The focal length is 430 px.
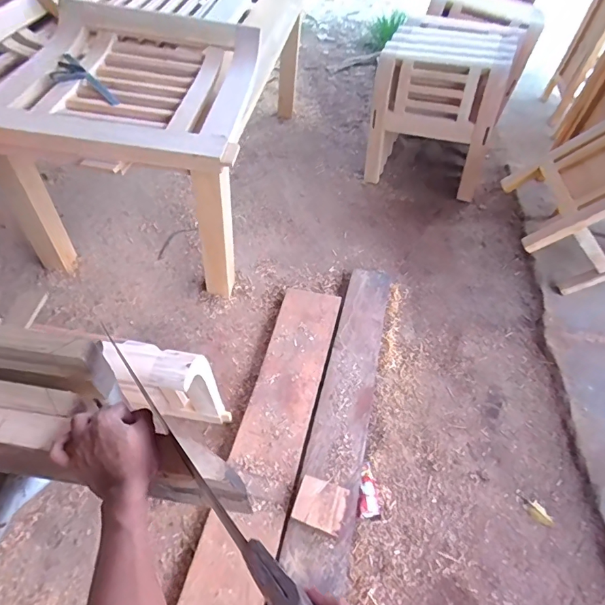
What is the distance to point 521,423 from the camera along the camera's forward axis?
58.44 inches

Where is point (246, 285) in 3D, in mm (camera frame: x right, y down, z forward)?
(-242, -72, 1850)

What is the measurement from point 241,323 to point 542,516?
119.7 centimetres

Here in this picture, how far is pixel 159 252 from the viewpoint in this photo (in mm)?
1914

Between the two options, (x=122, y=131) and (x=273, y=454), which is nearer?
(x=122, y=131)

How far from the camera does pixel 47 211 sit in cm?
160.0

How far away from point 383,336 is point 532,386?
1.844 ft

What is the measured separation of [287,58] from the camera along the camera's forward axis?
2.585 m

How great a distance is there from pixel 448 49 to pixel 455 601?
2.108 meters

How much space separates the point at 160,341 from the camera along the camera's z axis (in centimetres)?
163.5

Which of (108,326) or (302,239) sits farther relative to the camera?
(302,239)

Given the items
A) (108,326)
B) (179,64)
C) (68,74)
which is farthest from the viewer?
(108,326)

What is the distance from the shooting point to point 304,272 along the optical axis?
190.7 cm

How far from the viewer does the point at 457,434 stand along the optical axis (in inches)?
57.91

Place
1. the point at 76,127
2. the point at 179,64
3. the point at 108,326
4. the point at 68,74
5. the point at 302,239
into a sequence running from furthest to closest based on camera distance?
the point at 302,239
the point at 108,326
the point at 179,64
the point at 68,74
the point at 76,127

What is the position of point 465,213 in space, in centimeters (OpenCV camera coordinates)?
(83.3, -45.2, 217.9)

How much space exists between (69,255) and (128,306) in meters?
0.340

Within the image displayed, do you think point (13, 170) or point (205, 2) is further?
point (205, 2)

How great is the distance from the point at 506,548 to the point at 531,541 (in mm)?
80

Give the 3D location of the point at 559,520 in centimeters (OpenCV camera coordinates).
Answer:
(76.5, 64.7, 127.1)

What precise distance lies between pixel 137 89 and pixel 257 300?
0.875 metres

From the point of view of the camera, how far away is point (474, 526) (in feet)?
4.228

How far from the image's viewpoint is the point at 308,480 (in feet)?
4.204
